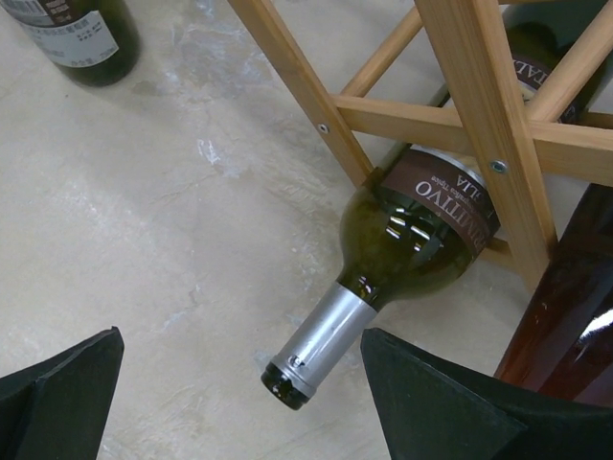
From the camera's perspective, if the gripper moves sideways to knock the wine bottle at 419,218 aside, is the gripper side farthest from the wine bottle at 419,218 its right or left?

left

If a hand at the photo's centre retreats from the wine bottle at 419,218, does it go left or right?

left

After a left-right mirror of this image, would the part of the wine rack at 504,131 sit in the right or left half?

left

